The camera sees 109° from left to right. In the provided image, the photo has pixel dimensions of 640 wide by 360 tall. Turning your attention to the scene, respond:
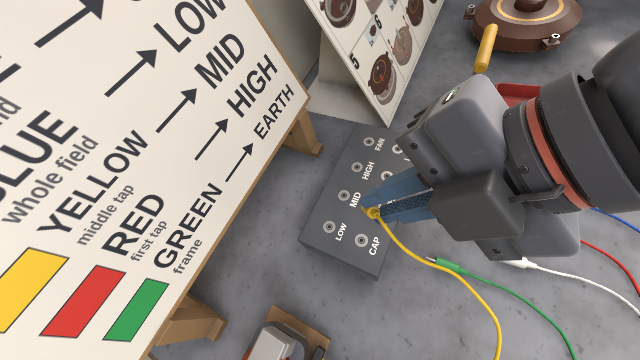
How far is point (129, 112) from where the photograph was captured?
19.3cm

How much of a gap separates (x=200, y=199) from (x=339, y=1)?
0.31 meters

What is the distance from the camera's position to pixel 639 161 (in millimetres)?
88

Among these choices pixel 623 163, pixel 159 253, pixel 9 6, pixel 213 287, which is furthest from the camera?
pixel 213 287

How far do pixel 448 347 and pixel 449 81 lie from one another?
1.396 feet

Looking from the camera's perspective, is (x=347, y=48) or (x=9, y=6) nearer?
(x=9, y=6)

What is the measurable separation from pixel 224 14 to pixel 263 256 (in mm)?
305

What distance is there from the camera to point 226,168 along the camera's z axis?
264 millimetres

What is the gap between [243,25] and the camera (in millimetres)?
258

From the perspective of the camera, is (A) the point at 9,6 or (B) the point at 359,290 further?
(B) the point at 359,290

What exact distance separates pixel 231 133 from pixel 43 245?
170 mm

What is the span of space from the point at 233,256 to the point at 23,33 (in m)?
0.30

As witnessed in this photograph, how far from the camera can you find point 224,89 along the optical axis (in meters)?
0.25

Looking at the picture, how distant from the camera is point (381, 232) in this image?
0.28m

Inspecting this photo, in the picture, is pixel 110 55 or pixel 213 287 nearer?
pixel 110 55

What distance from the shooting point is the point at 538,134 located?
4.20 inches

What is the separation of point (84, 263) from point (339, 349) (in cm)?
26.5

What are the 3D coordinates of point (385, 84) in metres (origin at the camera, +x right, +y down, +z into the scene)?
(0.112, -0.163, 0.397)

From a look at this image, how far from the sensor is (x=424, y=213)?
0.620 feet

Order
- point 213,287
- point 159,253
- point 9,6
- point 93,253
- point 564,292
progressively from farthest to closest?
point 213,287, point 564,292, point 159,253, point 93,253, point 9,6

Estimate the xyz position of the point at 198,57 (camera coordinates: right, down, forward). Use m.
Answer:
(-0.119, -0.120, 0.227)

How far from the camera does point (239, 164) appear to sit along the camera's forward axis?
10.84 inches

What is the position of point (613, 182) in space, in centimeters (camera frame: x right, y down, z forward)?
(11.4, 0.1, 9.0)
